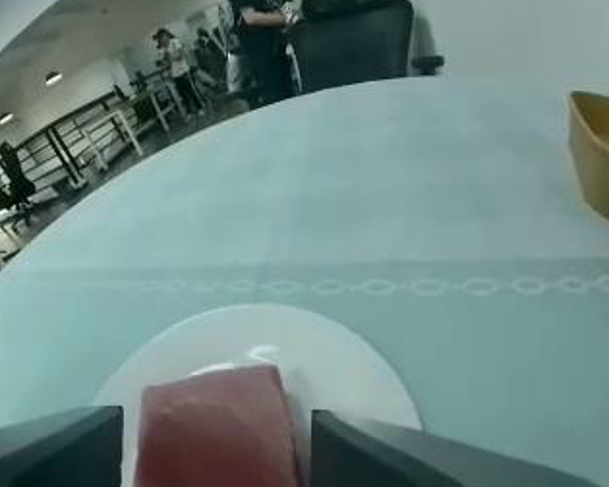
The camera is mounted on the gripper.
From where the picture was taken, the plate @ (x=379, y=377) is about 126 millimeters away.
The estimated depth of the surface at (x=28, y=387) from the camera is 142 millimeters.
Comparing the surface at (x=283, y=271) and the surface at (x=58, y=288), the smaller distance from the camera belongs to the surface at (x=283, y=271).
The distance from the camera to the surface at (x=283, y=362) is 138 millimeters.
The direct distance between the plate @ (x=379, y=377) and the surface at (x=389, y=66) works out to 1255 millimeters.
